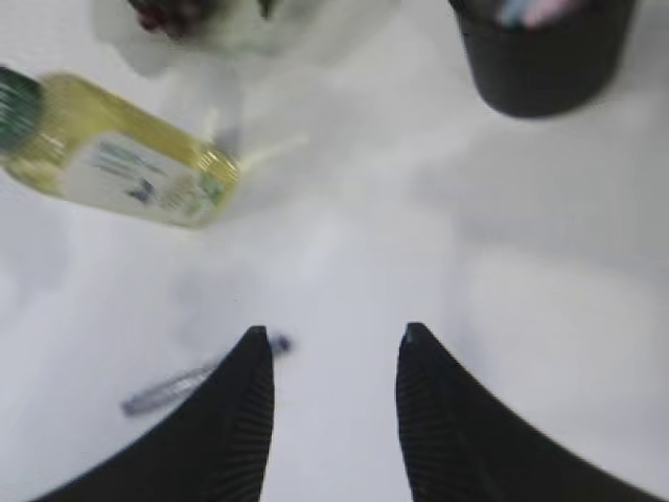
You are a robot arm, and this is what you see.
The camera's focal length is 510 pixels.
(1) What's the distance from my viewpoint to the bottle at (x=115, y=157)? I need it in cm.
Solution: around 27.2 cm
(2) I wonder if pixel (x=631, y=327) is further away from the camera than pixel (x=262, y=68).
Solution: no
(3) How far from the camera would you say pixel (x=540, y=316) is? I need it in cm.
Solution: around 27.4 cm
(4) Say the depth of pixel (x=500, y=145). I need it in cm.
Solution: around 29.9 cm
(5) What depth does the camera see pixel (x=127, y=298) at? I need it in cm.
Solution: around 38.7 cm
